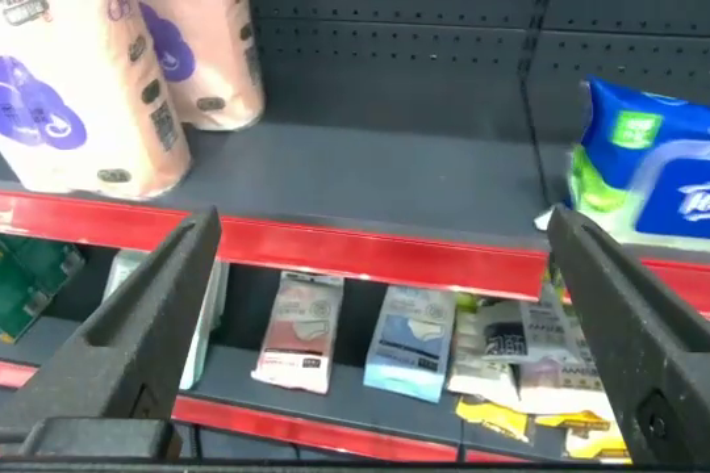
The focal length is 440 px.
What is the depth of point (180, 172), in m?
0.380
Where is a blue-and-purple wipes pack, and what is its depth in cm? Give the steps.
Position in the image: (685, 164)
Opposite edges: (661, 244), (691, 103)
Apparent size = √((691 − 661)² + (244 − 103)²) = 144 px
Physical size ≈ 9.3 cm
Distance from the camera = focal length × physical size ÷ apparent size = 440 × 9.3 ÷ 144 = 28.4 cm
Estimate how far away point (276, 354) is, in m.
0.687
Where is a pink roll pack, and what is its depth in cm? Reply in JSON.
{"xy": [67, 99], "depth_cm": 29.0}
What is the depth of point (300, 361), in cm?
67.6
